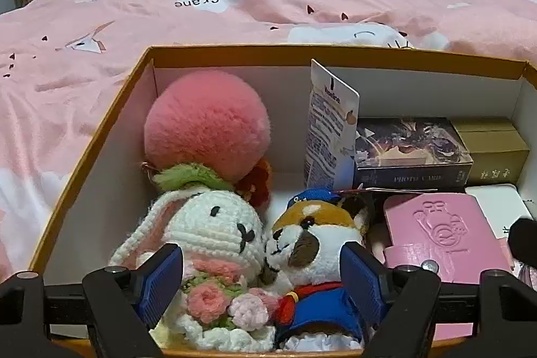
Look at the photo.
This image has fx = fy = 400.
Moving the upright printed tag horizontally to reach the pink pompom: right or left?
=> left
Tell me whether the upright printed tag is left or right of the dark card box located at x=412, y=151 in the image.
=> left
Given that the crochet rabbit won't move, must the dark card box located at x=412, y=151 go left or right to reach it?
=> left
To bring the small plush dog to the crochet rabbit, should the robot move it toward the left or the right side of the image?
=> left
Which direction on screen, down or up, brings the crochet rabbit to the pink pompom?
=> up
